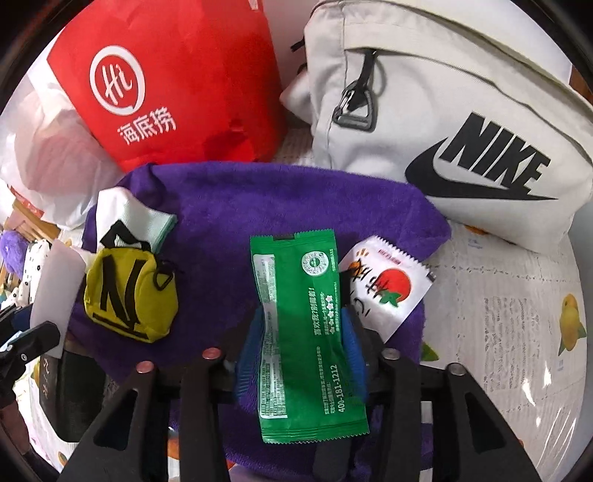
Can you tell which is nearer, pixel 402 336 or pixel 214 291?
pixel 402 336

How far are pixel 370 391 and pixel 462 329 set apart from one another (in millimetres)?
117

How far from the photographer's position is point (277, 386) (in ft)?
0.344

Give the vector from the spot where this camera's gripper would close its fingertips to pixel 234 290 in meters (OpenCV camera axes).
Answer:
(-0.052, -0.007, 0.038)

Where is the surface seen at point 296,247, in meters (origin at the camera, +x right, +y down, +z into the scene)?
(-0.003, -0.003, 0.141)

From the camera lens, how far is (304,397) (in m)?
0.102

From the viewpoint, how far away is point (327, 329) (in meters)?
0.118

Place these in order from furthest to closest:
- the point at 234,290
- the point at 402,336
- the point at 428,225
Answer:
the point at 234,290
the point at 428,225
the point at 402,336

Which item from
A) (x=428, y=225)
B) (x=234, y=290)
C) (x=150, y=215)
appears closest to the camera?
(x=428, y=225)

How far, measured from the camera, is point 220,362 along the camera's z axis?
0.234ft

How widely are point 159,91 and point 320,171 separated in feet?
0.519

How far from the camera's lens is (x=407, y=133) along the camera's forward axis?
125 millimetres

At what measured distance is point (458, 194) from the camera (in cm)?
13.6

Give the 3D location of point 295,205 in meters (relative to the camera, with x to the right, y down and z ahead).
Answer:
(-0.005, -0.039, 0.189)

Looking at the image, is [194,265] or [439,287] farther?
[194,265]

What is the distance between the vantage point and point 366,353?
77 millimetres

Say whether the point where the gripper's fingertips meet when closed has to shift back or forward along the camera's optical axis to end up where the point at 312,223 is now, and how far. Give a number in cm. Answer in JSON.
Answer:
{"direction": "forward", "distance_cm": 5.2}

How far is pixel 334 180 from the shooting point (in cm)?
16.6

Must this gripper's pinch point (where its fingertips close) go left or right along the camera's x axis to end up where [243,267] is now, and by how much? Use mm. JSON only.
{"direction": "left", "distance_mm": 46}

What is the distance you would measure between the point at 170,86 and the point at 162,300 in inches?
6.79

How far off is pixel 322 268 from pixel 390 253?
43 millimetres

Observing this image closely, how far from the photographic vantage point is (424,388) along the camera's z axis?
6.2cm

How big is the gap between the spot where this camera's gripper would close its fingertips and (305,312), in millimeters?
7

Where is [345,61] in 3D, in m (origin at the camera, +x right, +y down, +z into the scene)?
(0.033, -0.142, 0.124)

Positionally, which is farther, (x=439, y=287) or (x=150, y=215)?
(x=150, y=215)

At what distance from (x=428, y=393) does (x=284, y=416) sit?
2.91 inches

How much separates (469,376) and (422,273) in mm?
70
